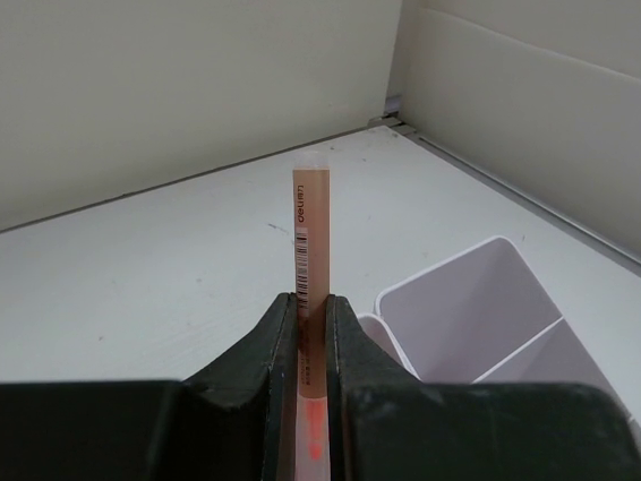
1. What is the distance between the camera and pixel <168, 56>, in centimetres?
42.9 cm
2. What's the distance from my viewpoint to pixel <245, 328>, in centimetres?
33.9 cm
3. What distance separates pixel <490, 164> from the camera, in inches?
23.5 in
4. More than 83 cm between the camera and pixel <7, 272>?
no
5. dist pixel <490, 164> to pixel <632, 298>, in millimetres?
260 mm
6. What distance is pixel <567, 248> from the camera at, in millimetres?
448 mm
